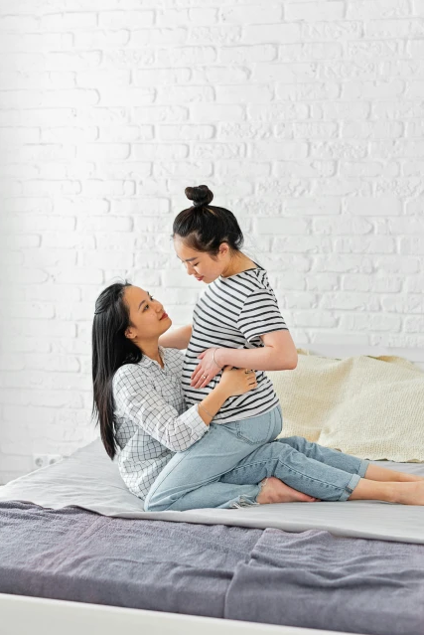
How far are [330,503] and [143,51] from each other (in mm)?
1923

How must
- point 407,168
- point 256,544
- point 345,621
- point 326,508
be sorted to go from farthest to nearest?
point 407,168
point 326,508
point 256,544
point 345,621

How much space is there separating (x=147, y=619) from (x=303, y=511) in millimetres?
575

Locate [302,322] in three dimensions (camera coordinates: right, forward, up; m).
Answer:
(0.33, 3.06, -0.02)

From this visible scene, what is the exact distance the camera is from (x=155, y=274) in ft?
10.4

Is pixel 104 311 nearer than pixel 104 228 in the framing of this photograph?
Yes

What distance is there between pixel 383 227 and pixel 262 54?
2.51 ft

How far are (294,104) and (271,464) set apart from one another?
153cm

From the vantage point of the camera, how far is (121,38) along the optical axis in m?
3.13

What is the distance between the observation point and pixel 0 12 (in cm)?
322

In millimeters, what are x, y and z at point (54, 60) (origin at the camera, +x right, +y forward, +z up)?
(-607, 3194, 988)

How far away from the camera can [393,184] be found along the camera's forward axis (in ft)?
9.68

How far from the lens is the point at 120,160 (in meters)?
3.17

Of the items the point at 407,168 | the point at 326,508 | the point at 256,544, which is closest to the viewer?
the point at 256,544

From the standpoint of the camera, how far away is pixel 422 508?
6.28ft

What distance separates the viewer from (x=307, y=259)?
120 inches

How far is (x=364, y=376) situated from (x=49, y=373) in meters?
1.27

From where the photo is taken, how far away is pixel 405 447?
239 cm

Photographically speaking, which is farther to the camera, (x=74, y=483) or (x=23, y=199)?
(x=23, y=199)

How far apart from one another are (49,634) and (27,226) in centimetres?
208

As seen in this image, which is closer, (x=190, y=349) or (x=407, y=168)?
(x=190, y=349)

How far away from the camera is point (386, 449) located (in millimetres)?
2392

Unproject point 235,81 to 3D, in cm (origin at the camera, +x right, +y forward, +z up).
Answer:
(9, 305, 86)
